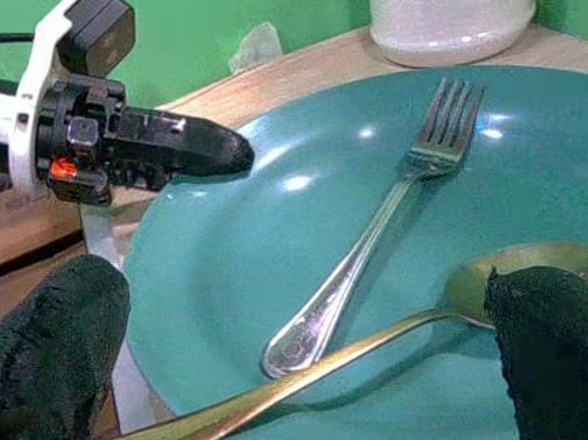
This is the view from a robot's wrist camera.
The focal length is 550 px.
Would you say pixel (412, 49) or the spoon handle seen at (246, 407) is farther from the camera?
pixel (412, 49)
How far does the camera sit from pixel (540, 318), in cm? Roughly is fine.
about 8 cm
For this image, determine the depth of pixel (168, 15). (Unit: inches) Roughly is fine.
about 17 in
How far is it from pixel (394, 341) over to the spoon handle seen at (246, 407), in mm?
about 62 mm
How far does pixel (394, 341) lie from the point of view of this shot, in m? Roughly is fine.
about 0.19 m
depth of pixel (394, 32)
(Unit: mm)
about 386 mm
